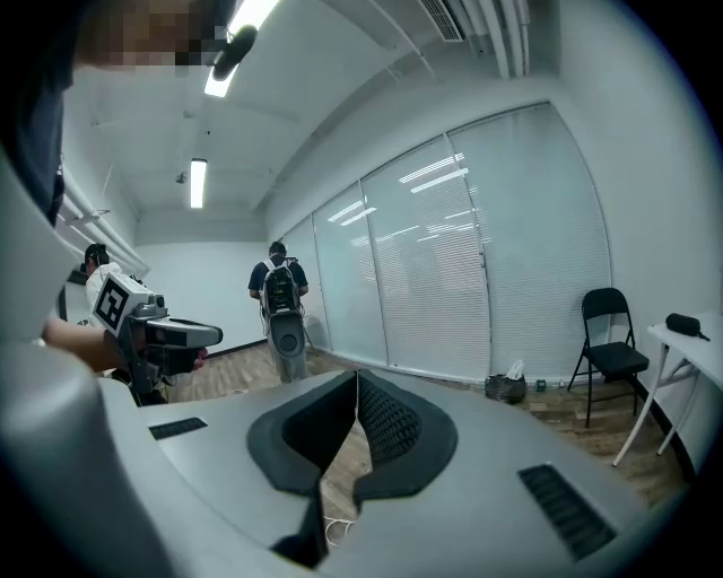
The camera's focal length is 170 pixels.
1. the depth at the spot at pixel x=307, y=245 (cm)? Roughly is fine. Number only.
291
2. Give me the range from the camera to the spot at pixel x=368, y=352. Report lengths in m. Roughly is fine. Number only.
2.22
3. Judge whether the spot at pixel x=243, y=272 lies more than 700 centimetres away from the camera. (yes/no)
no
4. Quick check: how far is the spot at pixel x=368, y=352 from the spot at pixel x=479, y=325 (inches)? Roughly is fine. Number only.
56
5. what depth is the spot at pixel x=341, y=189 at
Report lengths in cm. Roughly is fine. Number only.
221
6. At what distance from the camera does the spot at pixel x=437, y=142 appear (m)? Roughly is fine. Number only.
1.32
